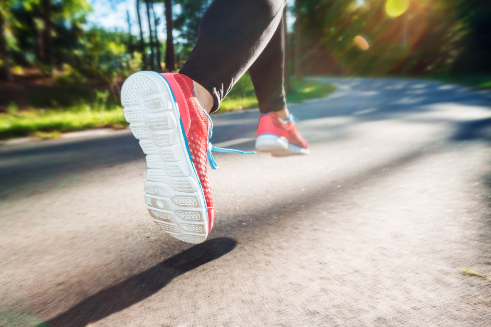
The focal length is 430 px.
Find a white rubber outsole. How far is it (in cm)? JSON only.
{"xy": [165, 157], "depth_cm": 63.6}
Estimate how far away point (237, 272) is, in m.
0.61
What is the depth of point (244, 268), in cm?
61.9
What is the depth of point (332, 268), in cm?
61.2
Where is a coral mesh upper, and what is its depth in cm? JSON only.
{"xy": [193, 130], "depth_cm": 64.3}
